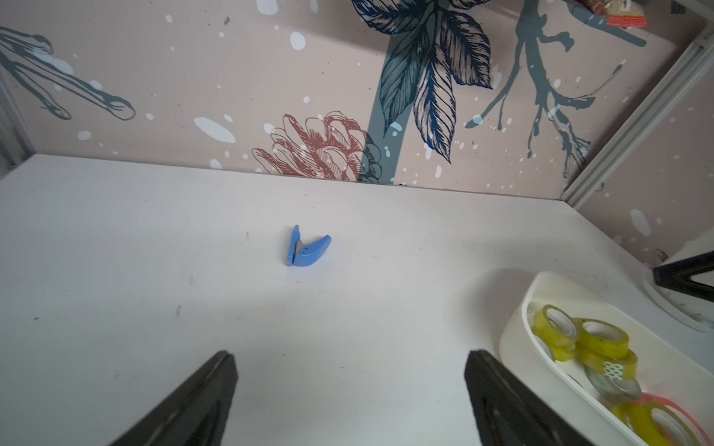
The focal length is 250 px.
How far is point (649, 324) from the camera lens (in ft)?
1.346

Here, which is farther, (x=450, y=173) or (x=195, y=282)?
(x=450, y=173)

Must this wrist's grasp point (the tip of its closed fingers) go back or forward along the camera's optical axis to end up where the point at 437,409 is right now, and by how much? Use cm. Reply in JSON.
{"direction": "forward", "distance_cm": 14.6}

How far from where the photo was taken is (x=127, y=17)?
339mm

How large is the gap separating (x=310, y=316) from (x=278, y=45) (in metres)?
0.386

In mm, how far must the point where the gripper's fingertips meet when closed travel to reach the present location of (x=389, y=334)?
210

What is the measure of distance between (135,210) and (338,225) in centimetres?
27.5

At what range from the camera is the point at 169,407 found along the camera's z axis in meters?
0.067

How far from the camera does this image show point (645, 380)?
31.3cm

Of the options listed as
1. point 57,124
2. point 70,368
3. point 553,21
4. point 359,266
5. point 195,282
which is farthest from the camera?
point 553,21

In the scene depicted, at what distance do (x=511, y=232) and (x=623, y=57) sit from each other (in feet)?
1.496

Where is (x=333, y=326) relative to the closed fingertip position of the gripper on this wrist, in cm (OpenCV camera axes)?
(-2.1, 6.3, 18.3)

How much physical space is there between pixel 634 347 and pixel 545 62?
50.9 centimetres

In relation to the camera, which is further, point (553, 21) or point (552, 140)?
point (552, 140)

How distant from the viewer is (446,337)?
302mm

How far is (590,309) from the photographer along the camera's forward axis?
334 mm

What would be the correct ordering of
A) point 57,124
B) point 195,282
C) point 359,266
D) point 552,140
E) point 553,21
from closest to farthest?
point 195,282, point 359,266, point 57,124, point 553,21, point 552,140

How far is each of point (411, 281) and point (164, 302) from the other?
292mm

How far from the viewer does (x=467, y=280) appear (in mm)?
384

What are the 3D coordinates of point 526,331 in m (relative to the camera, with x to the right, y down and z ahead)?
(0.177, 0.108, 0.254)

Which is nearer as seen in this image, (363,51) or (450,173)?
(363,51)

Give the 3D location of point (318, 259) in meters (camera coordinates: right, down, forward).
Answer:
(-0.046, 0.054, 0.343)

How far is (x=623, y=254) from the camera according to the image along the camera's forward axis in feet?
1.856

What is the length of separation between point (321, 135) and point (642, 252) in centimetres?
81.7

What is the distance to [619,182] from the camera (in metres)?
0.654

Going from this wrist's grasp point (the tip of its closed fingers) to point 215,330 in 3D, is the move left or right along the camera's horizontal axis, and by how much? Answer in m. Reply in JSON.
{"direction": "left", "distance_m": 0.135}

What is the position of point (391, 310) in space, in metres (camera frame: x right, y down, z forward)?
(0.048, 0.108, 0.311)
